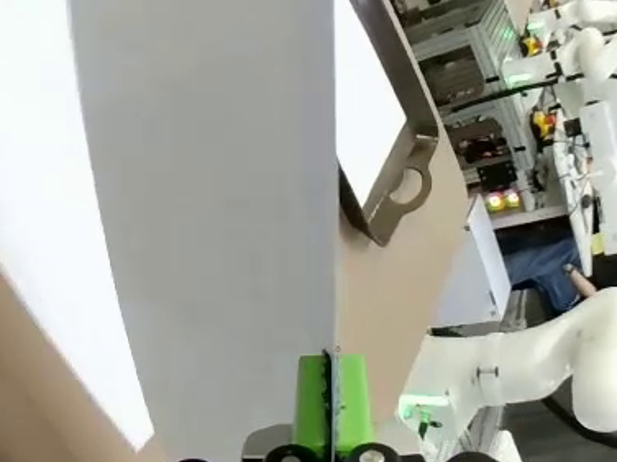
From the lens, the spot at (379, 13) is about 72.5 centimetres away.
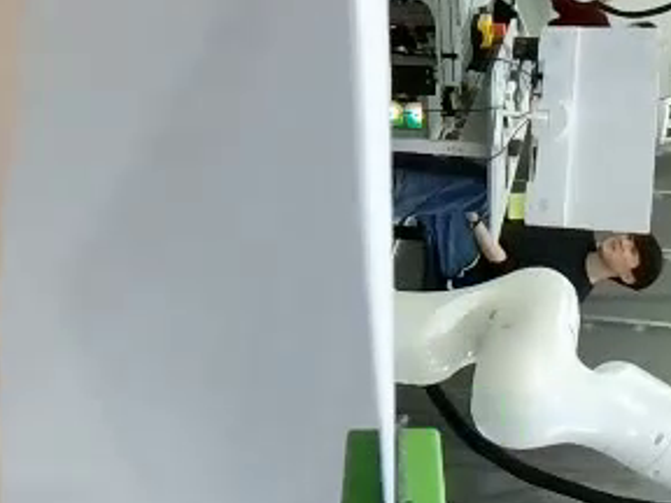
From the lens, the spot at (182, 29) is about 17.4 centimetres away.
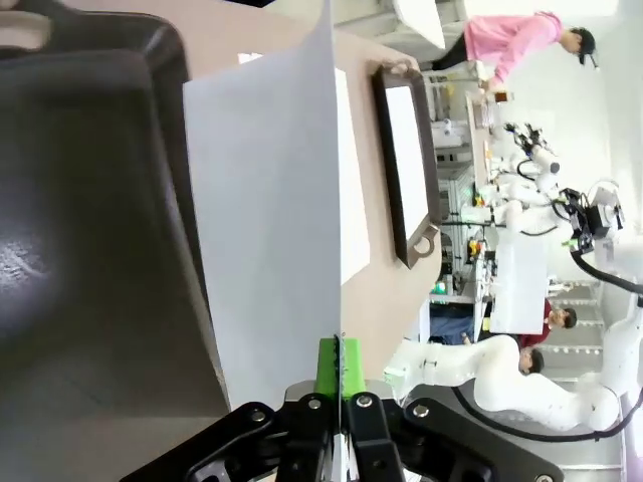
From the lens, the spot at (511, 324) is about 214.3 centimetres away.
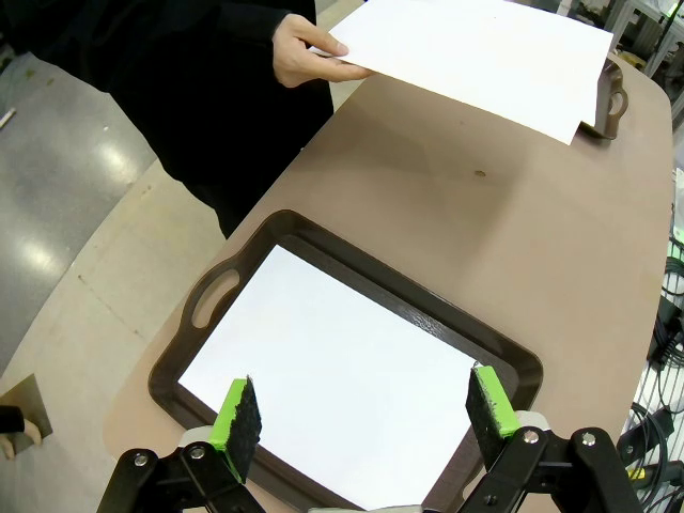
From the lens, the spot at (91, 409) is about 121.5 centimetres away.
